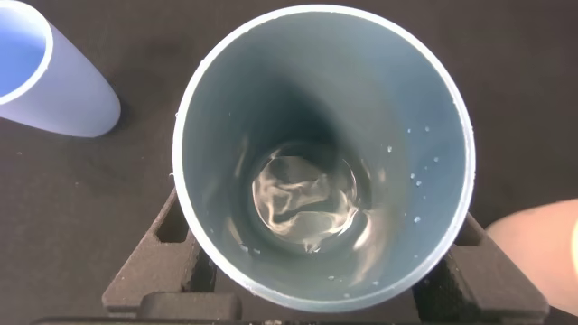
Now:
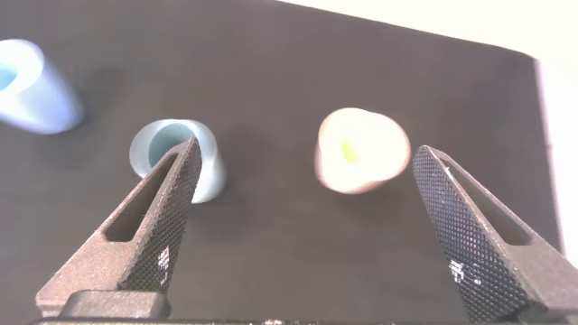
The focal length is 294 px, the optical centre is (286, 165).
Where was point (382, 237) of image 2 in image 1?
out of view
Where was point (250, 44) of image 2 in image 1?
hidden
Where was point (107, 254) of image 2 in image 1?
on the gripper
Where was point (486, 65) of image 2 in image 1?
out of view
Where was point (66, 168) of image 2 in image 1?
[100, 195]
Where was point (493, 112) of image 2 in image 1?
out of view
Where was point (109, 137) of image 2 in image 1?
[160, 154]
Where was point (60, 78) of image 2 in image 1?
[98, 54]
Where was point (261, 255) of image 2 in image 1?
out of view
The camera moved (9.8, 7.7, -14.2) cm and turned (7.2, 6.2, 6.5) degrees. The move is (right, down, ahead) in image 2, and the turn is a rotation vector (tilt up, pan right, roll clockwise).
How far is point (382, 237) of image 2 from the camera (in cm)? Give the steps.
Match in image 1: out of view, so can't triangulate
Depth ≈ 37.6 cm
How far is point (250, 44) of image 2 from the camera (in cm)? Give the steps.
Match in image 1: hidden, so can't triangulate
Depth ≈ 47.3 cm
